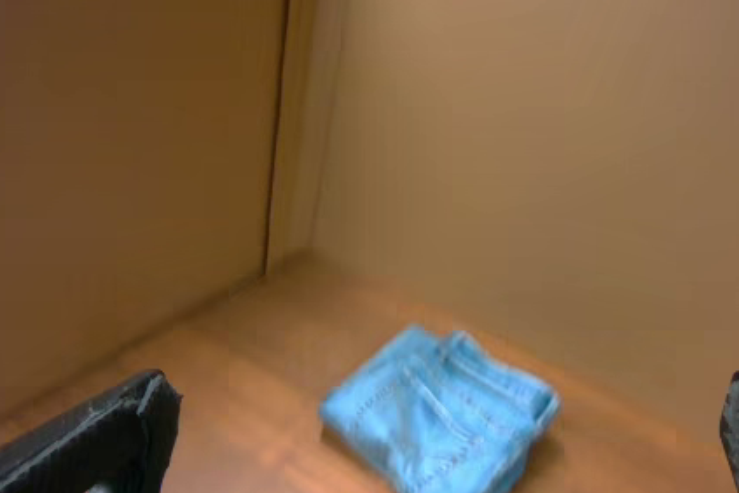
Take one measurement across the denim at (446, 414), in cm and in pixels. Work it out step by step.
Actual size ≈ 23.0 cm
Edge pixels: (381, 350), (515, 481)
Size in the image = sqrt((515 - 381)^2 + (481 - 350)^2) = 187 px
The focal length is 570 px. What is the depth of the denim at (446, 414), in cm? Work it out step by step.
Distance from the camera = focal length * actual size / size in the image = 570 * 23.0 / 187 = 70.1 cm
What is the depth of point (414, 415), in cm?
66.7
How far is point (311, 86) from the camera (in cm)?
85.2
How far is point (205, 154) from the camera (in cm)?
72.3
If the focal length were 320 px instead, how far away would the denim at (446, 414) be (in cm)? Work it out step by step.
Distance from the camera = focal length * actual size / size in the image = 320 * 23.0 / 187 = 39.4 cm
